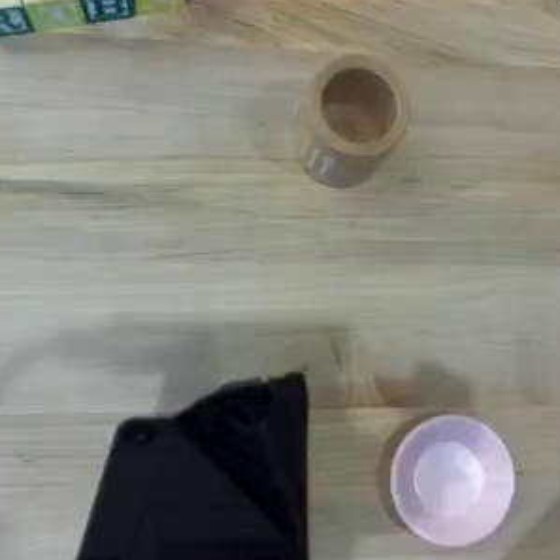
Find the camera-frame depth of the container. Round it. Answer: Looks like 42 centimetres.
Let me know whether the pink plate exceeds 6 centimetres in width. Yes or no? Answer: Yes
